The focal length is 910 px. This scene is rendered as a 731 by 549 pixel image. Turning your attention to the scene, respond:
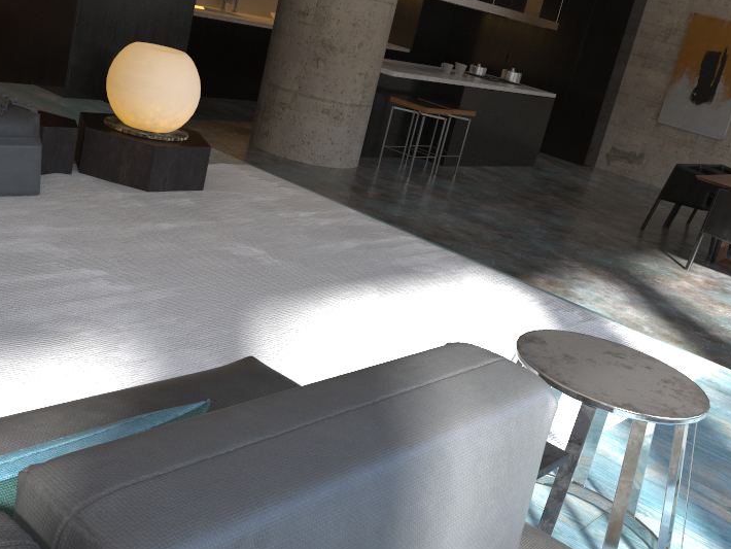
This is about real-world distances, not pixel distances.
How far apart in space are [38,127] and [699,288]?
5416mm

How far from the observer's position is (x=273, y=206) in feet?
15.5

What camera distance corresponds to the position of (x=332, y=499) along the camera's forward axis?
0.95 metres

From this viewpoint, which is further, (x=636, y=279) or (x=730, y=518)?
(x=636, y=279)

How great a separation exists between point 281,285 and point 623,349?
5.34 ft

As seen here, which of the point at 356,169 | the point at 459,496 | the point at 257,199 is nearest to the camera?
the point at 459,496

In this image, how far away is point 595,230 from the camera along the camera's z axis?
865 cm

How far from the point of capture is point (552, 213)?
29.3 feet

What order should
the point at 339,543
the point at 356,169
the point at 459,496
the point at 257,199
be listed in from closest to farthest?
the point at 339,543 → the point at 459,496 → the point at 257,199 → the point at 356,169

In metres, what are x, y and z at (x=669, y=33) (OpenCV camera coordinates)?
(4.15, -3.28, 12.40)

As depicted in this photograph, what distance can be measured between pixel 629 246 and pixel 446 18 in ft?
22.1

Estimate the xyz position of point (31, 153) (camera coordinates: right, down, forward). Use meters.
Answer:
(-1.40, -0.51, 3.83)

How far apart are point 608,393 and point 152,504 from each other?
1.34m

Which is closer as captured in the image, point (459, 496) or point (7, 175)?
point (459, 496)

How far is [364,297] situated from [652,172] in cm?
1002

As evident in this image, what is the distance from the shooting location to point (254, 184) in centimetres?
507

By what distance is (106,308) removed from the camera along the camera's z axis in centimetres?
296

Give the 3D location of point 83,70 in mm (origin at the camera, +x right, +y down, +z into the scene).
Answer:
(-1930, -1397, 6232)

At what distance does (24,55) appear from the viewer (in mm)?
6421

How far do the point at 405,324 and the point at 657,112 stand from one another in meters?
10.2

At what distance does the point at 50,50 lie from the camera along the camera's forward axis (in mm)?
6224

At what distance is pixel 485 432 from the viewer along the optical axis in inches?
47.1

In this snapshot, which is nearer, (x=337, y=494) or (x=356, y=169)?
(x=337, y=494)
